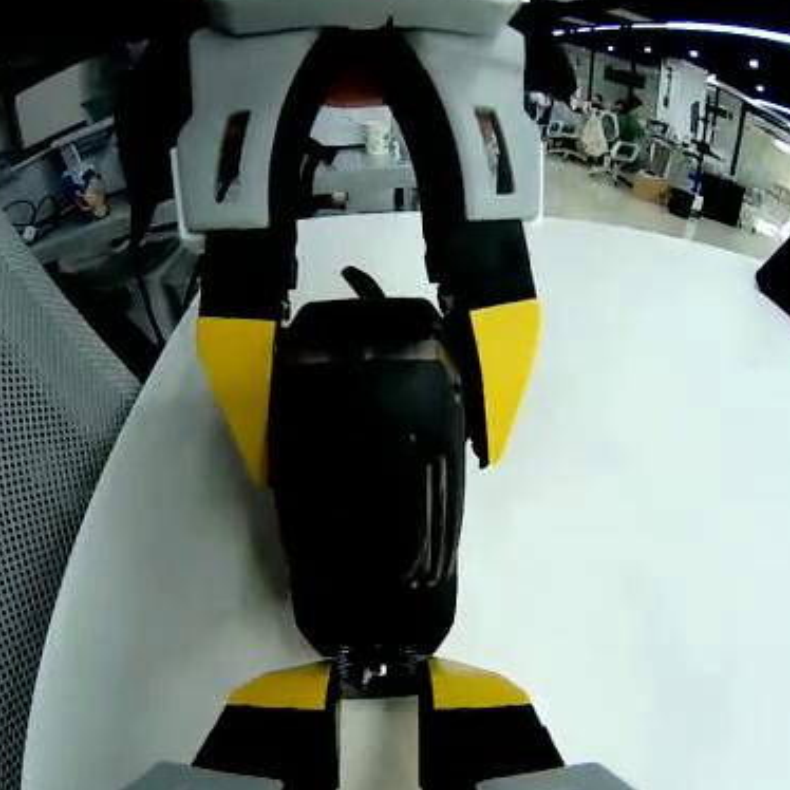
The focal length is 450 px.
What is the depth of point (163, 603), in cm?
14.3
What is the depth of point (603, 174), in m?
3.721
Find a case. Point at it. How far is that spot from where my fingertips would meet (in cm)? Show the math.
Where the fingertips would meet: pixel (379, 658), depth ≈ 12.5 cm
Case: pixel (370, 465), depth ≈ 9.1 cm
Ahead = object depth − fingertip depth = 9.1 − 12.5 = -3.4 cm
Right of the fingertips ≈ -0.3 cm
Down from the fingertips ≈ -5.9 cm
Distance = √(ahead² + right² + down²) = √((-3.4)² + (-0.3)² + (-5.9)²) = 6.8 cm
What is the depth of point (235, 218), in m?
0.095
